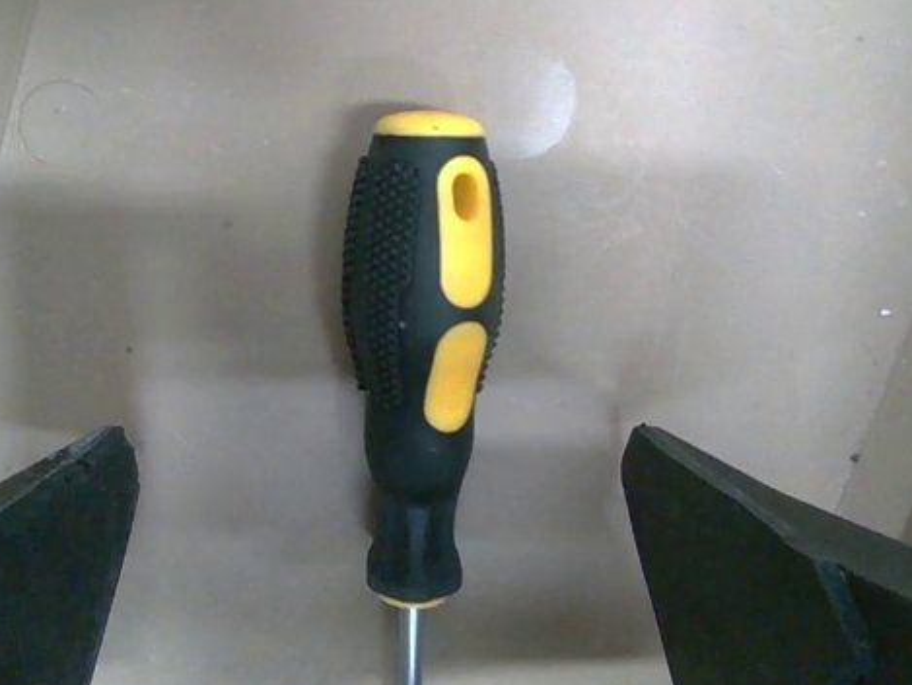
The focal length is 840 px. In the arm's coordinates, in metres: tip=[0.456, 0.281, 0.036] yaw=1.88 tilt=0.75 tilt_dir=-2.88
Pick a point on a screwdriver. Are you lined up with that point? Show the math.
Screwdriver: pixel (426, 213)
Where the gripper would land, going straight down: (382, 442)
Gap right in the image ≈ 0.006 m
Gap up in the image ≈ 0.040 m
Image right, in the arm's axes = (cos(yaw), sin(yaw)) = (cos(1.88), sin(1.88)) = (-0.304, 0.953)
Image up, in the arm's axes = (-sin(yaw), cos(yaw)) = (-0.953, -0.304)
Move = gap right × image right + gap up × image up = 0.006 × (-0.304, 0.953) + 0.040 × (-0.953, -0.304) = (-0.040, -0.006) m
Target = tip + move = (0.456, 0.281) + (-0.040, -0.006) = (0.416, 0.275) m
Length of the move = √((-0.040)² + (-0.006)²) = 0.040 m
Lined up (within 0.02 m)? 0.040 ≥ 0.02, so no
